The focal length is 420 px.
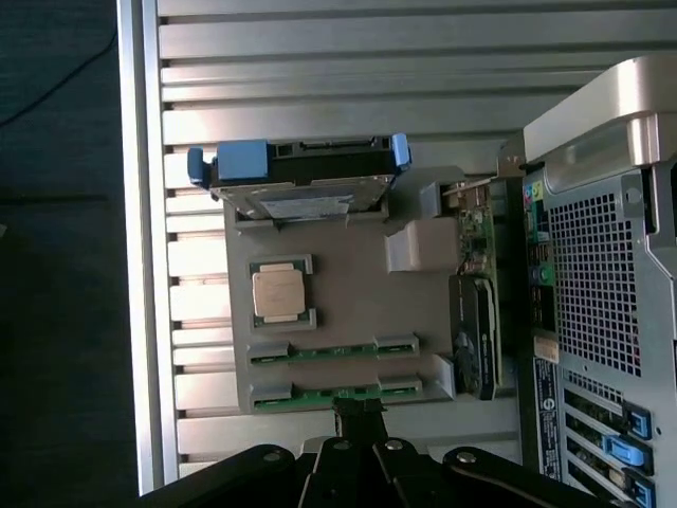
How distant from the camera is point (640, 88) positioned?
21.9 centimetres

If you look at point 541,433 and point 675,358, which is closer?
point 675,358

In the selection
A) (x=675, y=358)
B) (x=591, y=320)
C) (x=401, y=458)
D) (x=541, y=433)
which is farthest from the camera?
(x=541, y=433)

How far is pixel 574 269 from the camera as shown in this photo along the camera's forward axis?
0.985 feet

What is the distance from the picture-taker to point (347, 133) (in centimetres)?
38.3

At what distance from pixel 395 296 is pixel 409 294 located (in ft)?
0.04

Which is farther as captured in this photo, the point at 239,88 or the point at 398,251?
the point at 239,88

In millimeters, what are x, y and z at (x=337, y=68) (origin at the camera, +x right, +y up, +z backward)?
(0, 177, -385)

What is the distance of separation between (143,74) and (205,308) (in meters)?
0.22

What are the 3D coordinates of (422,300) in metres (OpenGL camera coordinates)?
(0.076, -0.037, -0.372)

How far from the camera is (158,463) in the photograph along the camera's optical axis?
1.217 ft

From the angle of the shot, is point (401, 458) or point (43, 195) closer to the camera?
point (401, 458)

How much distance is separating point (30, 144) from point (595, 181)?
4.819 feet

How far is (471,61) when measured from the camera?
389 mm

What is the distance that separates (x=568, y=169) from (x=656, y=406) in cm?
16.4

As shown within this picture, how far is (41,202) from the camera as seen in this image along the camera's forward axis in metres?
1.21

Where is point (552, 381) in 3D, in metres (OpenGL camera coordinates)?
(0.188, -0.107, -0.360)

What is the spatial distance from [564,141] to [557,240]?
3.15 inches

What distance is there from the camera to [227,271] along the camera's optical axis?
370 millimetres

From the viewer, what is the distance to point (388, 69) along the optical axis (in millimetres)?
386

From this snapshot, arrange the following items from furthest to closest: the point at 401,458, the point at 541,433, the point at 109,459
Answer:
1. the point at 109,459
2. the point at 541,433
3. the point at 401,458

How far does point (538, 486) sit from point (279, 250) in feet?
0.99

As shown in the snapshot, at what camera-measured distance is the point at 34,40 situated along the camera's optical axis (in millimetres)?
1241
